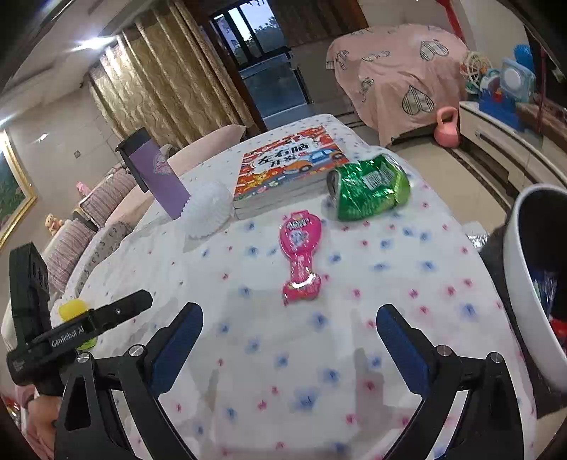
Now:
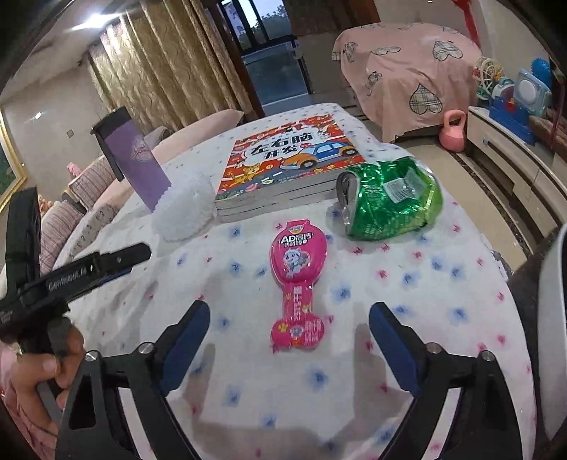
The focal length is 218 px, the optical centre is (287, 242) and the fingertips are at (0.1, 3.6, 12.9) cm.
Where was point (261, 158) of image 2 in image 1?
[267, 167]
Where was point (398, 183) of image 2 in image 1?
[374, 175]
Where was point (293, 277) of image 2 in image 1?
[297, 249]
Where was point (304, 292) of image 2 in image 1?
[305, 259]
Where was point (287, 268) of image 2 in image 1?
[292, 244]
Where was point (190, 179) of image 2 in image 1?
[209, 187]
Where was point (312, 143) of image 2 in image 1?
[308, 151]
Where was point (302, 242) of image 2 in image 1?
[302, 225]
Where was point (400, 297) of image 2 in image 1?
[379, 257]
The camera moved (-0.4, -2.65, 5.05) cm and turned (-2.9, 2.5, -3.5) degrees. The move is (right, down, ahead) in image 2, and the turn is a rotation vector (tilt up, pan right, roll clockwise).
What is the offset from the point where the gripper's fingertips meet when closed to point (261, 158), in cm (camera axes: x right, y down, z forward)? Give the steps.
In image 1: (267, 167)
Lens distortion: small
Without the rotation = (267, 167) rotated by (2.9, -2.5, 3.5) degrees = (262, 153)
Parallax in y = 153 - 158 = -5 px, too small to triangulate
Depth: about 24.6 cm
Right of the camera: about -3.1 cm
Down from the camera: about -10.0 cm
Offset = (right, down, depth) - fingertips = (-3.1, -10.0, 24.6) - (0.1, 3.6, 12.9) = (-3.2, -13.6, 11.7) cm
Between the fingers? no
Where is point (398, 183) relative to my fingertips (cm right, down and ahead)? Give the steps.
In image 1: (374, 175)
Lens distortion: too large to triangulate
Depth: about 15.1 cm
Right of the camera: about 8.7 cm
Down from the camera: about -4.6 cm
Offset = (right, down, depth) - fingertips = (8.7, -4.6, 15.1) - (0.1, 3.6, 12.9) = (8.6, -8.2, 2.2) cm
Between the fingers? no
